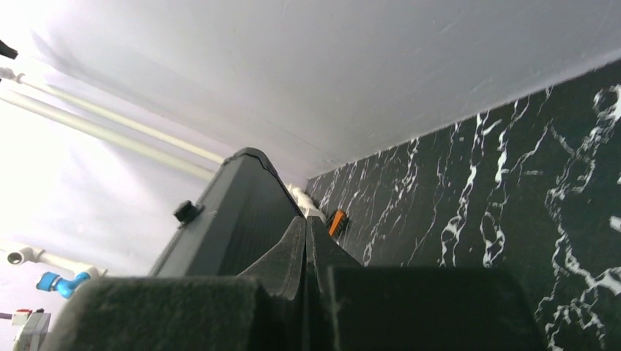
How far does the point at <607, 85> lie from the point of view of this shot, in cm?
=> Maybe 21.7 centimetres.
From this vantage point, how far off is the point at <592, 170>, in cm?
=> Its depth is about 20.2 centimetres.
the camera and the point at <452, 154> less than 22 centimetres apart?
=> Nope
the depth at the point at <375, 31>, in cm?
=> Roughly 29.7 centimetres.
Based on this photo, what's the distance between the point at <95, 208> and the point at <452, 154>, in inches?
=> 39.3 inches
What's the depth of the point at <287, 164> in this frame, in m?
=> 0.969 metres.
